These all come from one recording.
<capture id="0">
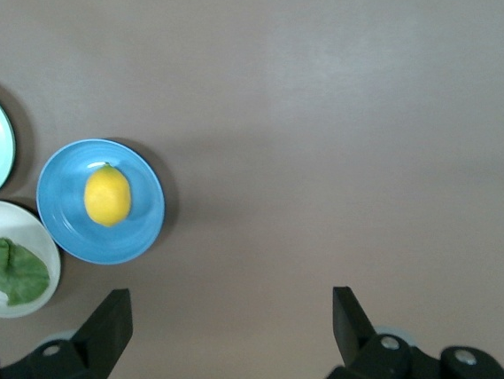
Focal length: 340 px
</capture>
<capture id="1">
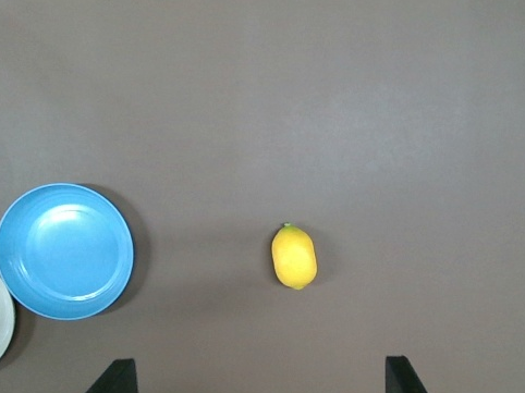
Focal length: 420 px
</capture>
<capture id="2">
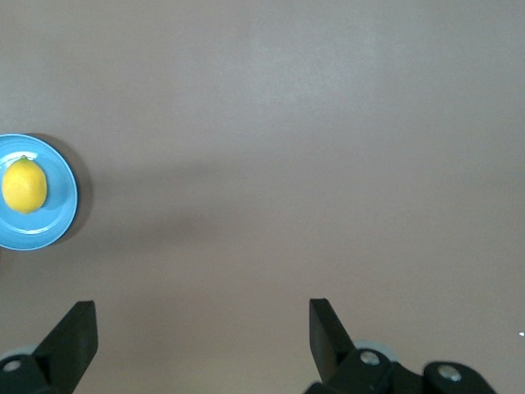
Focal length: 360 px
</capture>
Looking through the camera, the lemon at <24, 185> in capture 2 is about 555 millimeters away.
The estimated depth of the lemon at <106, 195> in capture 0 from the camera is 478 millimeters.
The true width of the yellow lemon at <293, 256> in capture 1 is 61 millimeters.
